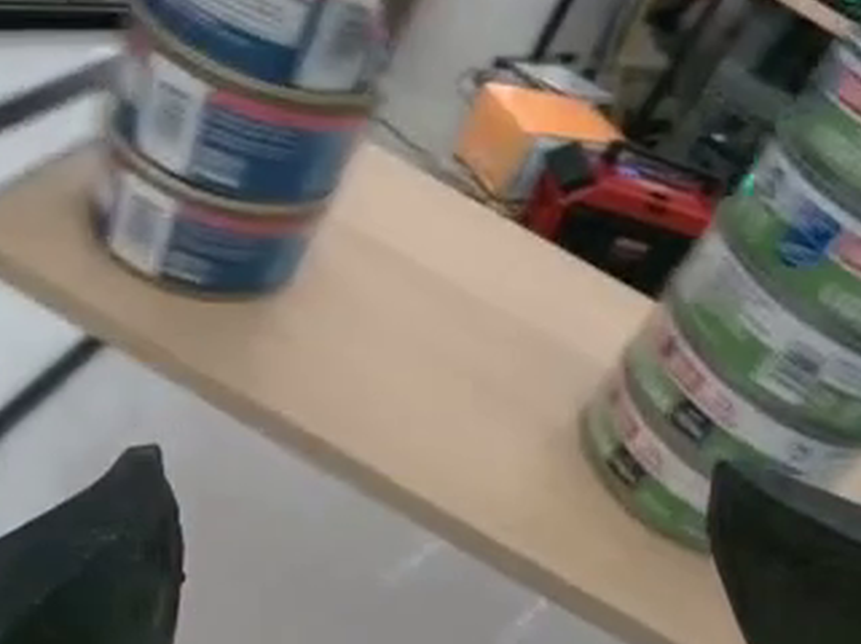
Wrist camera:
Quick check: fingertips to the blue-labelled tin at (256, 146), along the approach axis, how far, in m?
Approx. 0.16 m.
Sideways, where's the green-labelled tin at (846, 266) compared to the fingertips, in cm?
12 cm to the right, roughly.
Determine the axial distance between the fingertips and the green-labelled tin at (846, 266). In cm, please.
13 cm.
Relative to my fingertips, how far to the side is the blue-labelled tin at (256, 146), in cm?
For the blue-labelled tin at (256, 146): 4 cm to the left.
